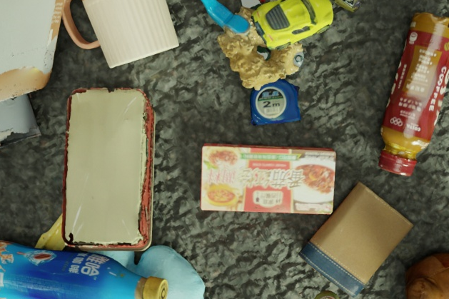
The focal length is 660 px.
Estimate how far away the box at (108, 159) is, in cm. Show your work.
Opposite edges: (104, 87), (99, 250)
True size ≈ 17.2 cm
Size in the image = √((104 − 99)² + (250 − 87)²) = 163 px
Depth = focal length × true size ÷ size in the image = 660 × 17.2 ÷ 163 = 69.6 cm
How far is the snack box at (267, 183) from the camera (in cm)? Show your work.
Opposite edges: (201, 176), (334, 181)
True size ≈ 15.3 cm
Size in the image = √((334 − 201)² + (181 − 176)²) = 133 px
Depth = focal length × true size ÷ size in the image = 660 × 15.3 ÷ 133 = 75.9 cm
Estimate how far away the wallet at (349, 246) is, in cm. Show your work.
Opposite edges: (386, 202), (325, 277)
True size ≈ 11.4 cm
Size in the image = √((386 − 325)² + (277 − 202)²) = 97 px
Depth = focal length × true size ÷ size in the image = 660 × 11.4 ÷ 97 = 77.6 cm
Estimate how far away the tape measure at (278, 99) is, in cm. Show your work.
Opposite edges: (249, 101), (298, 101)
True size ≈ 5.5 cm
Size in the image = 298 − 249 = 49 px
Depth = focal length × true size ÷ size in the image = 660 × 5.5 ÷ 49 = 74.1 cm
